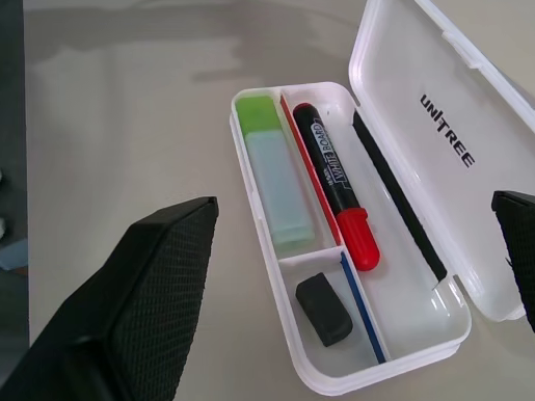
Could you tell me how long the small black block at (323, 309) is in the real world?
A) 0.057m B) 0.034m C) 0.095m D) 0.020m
B
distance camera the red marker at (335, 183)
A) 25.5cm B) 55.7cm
A
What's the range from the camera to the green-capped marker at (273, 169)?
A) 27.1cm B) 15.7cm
A
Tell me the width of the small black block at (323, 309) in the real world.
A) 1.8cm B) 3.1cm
A
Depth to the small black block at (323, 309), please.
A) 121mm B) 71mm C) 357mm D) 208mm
D
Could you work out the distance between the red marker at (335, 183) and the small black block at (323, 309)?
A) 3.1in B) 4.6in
A
